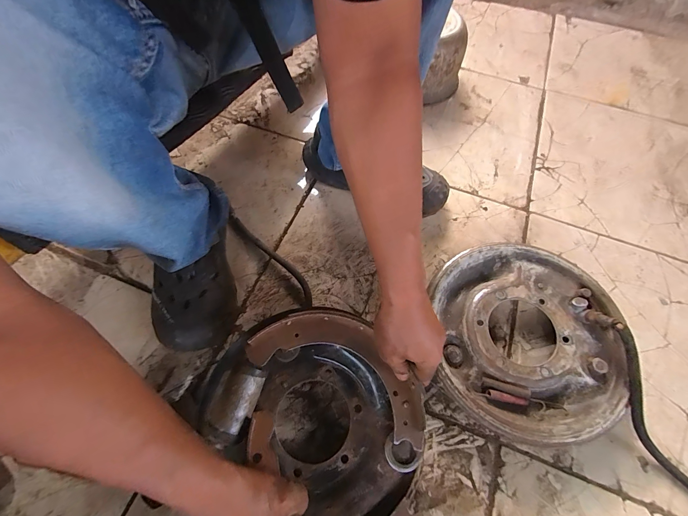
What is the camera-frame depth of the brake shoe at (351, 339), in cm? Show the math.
Opposite edges: (251, 335), (424, 430)
True span across the view ≈ 23.6 cm
Apparent span = sqrt((424 - 251)^2 + (430 - 335)^2) = 197 px
Focal length ≈ 300 px
Depth = focal length * true span / apparent span = 300 * 23.6 / 197 = 35.9 cm
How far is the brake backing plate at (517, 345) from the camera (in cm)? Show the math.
Opposite edges: (526, 245), (526, 444)
True span across the view ≈ 28.8 cm
Apparent span = 444 - 245 = 199 px
Depth = focal length * true span / apparent span = 300 * 28.8 / 199 = 43.4 cm
